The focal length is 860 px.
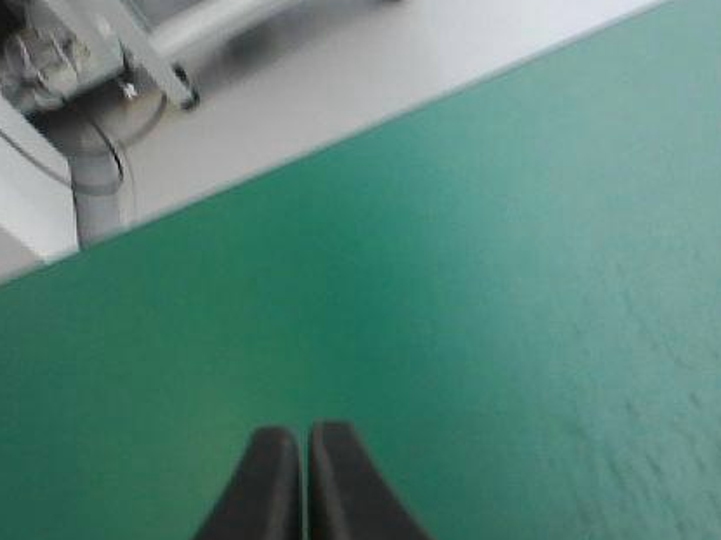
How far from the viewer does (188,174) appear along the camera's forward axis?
1.720 metres

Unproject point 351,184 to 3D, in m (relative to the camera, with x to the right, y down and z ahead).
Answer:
(-0.006, -0.055, 0.549)

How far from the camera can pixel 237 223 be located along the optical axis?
568mm

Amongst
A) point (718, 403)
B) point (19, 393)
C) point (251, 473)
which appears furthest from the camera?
point (19, 393)

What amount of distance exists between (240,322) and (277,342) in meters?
0.032

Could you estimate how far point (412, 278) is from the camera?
487mm

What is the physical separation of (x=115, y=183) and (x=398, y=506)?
1791 mm

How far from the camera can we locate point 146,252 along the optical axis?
0.585 metres

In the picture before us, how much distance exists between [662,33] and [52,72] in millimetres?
1643

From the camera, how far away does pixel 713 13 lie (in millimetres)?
518

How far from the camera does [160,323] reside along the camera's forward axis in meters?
0.539

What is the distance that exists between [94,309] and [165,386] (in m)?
0.099

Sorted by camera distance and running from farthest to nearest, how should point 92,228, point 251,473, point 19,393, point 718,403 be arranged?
point 92,228, point 19,393, point 718,403, point 251,473

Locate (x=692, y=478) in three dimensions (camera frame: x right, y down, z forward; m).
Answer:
(0.138, 0.087, 0.376)

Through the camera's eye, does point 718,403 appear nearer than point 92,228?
Yes

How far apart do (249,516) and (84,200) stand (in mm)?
1812

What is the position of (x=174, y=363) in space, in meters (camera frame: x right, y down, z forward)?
(-0.113, 0.057, 0.514)

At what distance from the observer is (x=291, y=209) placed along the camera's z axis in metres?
0.557

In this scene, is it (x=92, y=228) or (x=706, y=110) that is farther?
(x=92, y=228)

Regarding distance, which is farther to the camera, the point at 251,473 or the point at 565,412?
the point at 565,412

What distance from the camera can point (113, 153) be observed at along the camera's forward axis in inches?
72.97

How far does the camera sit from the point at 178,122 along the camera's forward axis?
183.3cm
